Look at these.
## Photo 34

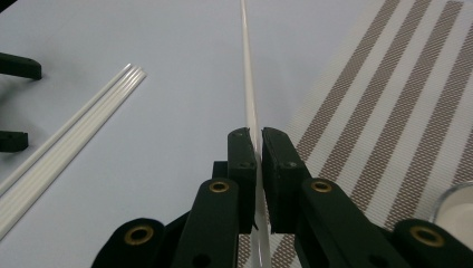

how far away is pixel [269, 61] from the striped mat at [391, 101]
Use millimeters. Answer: About 102 millimeters.
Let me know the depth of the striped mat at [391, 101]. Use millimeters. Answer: About 176 millimeters.
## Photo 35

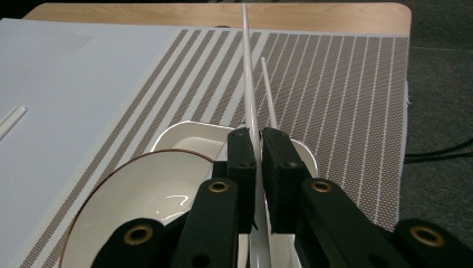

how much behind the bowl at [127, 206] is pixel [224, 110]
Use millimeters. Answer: About 88 millimeters.
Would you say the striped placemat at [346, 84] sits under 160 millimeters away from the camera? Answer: No.
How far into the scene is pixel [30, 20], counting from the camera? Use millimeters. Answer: About 517 millimeters.
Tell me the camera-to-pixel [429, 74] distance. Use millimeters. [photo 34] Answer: About 180 millimeters.
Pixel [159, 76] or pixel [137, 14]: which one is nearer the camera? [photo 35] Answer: Pixel [159, 76].
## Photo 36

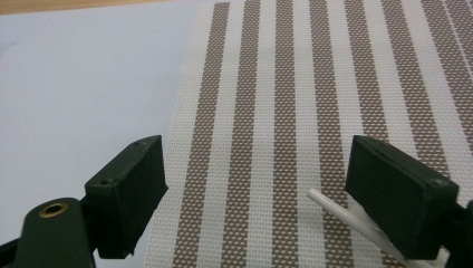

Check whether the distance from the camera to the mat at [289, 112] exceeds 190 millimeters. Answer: No.
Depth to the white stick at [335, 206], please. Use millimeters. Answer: About 97 millimeters.
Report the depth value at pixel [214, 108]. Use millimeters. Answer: About 143 millimeters.
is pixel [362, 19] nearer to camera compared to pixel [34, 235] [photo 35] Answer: No.
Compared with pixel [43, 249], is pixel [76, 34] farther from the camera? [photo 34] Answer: Yes.
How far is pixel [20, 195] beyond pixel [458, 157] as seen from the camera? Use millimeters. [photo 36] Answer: About 28 millimeters.
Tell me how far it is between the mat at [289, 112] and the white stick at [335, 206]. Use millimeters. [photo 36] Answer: About 57 millimeters.
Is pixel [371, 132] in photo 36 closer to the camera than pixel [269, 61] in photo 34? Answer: Yes.
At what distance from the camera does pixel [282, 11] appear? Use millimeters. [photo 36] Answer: About 167 millimeters.
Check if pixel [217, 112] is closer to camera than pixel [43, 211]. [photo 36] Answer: No.
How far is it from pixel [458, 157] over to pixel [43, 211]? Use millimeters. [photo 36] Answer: About 160 millimeters.
